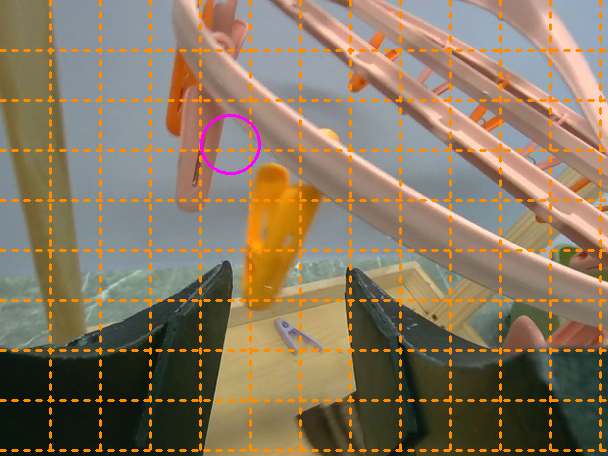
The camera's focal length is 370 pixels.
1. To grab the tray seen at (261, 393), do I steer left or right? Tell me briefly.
Left!
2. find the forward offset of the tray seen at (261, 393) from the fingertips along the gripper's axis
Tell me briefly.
5.6 centimeters more.
